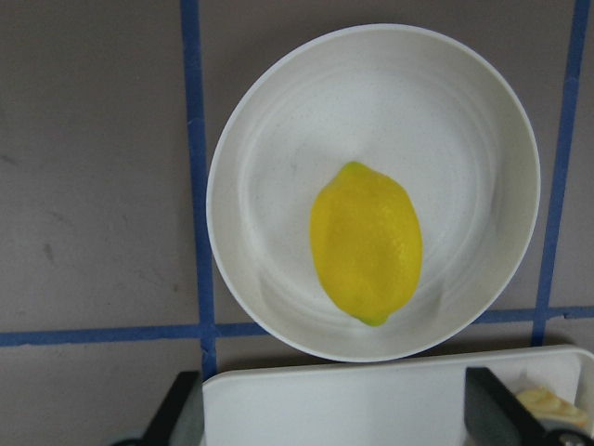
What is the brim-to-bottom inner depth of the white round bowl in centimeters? about 2.4 centimetres
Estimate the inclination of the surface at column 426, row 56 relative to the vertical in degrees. about 51 degrees
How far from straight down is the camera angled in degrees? about 16 degrees
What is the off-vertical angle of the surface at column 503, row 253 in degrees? about 37 degrees
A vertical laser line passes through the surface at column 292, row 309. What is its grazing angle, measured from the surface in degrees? about 52 degrees
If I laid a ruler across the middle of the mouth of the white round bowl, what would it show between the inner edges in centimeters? about 18.9 centimetres
